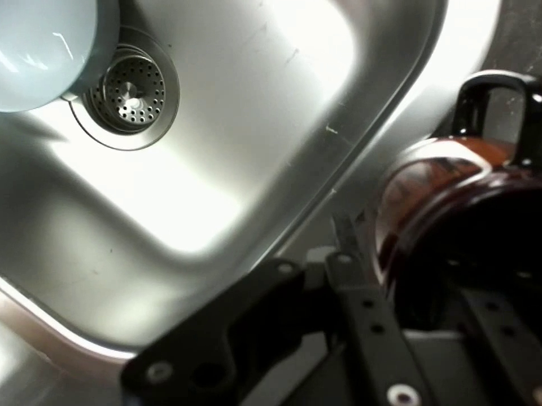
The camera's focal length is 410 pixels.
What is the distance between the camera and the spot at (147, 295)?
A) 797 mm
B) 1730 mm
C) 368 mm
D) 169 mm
C
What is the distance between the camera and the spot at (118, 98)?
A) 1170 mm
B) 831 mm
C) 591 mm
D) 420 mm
D
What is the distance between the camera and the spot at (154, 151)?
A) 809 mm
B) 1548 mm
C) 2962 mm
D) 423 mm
D
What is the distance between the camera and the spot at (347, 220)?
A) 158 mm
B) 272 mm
A
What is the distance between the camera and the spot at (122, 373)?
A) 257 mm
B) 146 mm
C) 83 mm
C
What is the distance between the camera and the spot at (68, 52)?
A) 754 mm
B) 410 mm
B
